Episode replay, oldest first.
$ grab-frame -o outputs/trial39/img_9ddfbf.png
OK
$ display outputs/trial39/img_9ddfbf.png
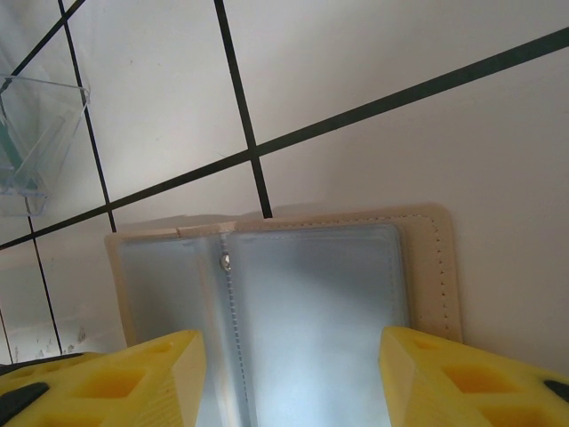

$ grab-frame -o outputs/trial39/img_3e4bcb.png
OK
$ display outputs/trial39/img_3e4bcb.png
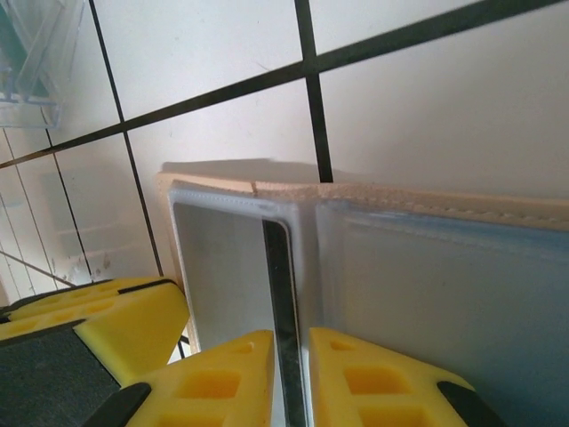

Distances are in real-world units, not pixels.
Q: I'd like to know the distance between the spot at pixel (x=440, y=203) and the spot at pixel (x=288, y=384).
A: My estimate is 0.071 m.
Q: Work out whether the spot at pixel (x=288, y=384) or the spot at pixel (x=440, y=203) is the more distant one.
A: The spot at pixel (x=288, y=384) is farther.
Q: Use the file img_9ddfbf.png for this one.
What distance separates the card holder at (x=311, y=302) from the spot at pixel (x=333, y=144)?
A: They're about 0.050 m apart.
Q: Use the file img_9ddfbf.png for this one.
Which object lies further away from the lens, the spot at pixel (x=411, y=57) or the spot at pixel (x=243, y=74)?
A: The spot at pixel (x=243, y=74) lies farther out.
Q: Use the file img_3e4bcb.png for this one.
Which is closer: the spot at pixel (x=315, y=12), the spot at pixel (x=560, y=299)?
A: The closer one is the spot at pixel (x=560, y=299).
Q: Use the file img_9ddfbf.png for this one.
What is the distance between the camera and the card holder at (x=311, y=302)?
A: It's roughly 0.111 m from the lens.
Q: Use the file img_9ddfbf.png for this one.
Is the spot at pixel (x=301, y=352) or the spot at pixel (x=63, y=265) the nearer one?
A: The closer one is the spot at pixel (x=301, y=352).
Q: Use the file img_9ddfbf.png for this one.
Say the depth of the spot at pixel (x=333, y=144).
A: Around 0.107 m.
